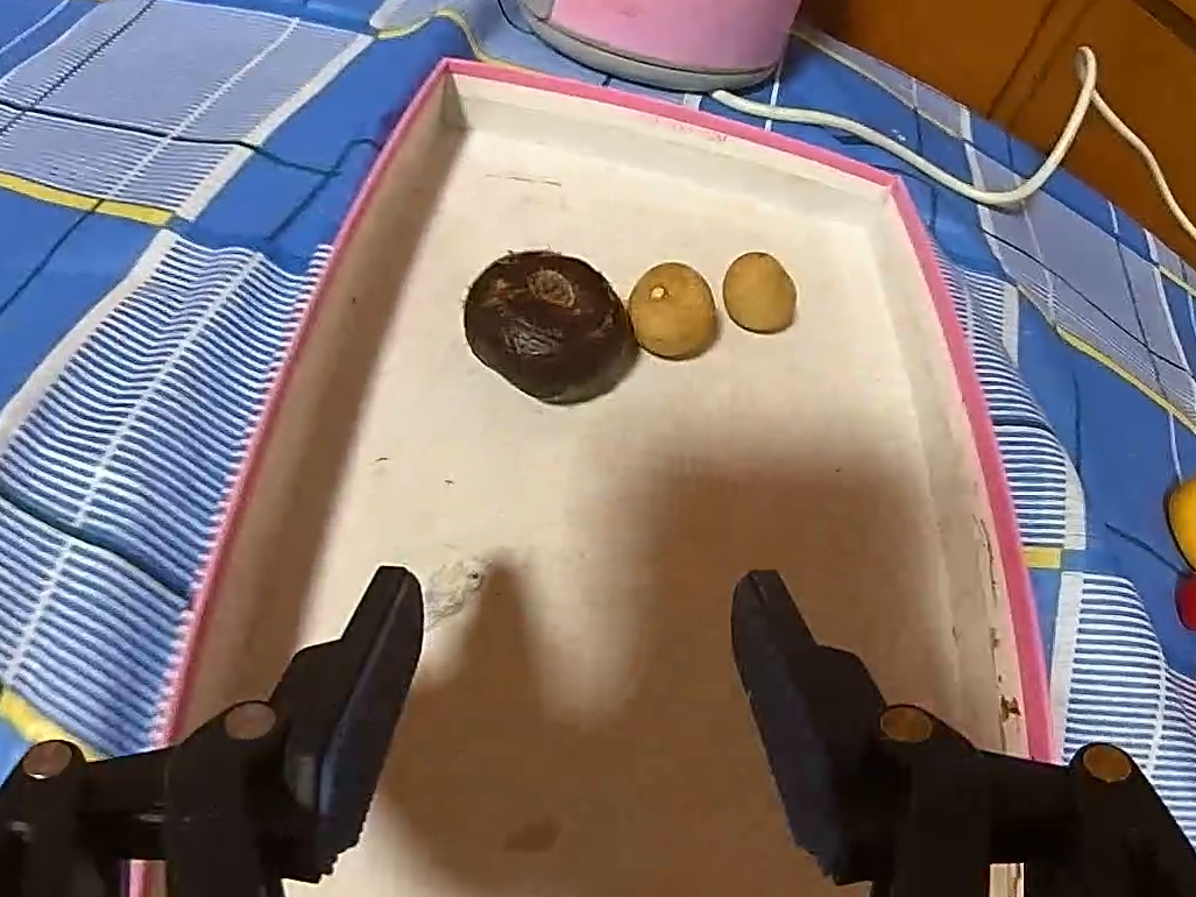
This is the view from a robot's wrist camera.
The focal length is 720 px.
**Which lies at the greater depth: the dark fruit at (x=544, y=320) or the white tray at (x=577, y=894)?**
dark fruit

